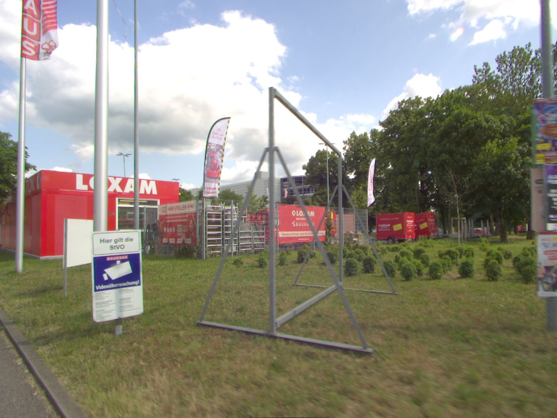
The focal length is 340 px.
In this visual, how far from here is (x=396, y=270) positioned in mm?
9364

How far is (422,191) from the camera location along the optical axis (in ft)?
187

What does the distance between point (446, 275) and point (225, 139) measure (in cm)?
916

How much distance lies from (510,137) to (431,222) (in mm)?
9823

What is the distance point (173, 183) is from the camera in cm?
1833

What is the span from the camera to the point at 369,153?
7316 centimetres

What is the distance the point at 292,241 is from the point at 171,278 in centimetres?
782

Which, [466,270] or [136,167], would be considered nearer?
[466,270]

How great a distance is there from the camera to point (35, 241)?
606 inches

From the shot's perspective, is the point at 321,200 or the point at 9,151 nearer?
the point at 9,151

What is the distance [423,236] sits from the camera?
85.1 ft

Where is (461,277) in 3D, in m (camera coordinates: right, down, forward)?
(4.89, 1.77, 8.97)

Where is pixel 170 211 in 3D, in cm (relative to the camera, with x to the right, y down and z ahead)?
(-473, 13, 1511)

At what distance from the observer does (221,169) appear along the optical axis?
13.5 metres

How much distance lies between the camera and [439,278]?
28.3 ft

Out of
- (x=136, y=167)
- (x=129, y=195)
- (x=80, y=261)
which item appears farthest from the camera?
(x=129, y=195)

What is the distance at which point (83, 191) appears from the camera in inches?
607

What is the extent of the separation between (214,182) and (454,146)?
27434mm

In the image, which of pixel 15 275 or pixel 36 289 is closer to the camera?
pixel 36 289

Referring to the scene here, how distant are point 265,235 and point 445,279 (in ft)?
27.3

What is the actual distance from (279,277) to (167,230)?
22.9ft

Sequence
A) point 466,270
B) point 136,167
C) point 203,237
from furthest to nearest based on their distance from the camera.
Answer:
point 136,167
point 203,237
point 466,270

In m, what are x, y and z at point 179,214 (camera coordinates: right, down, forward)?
(-4.15, 0.21, 14.45)
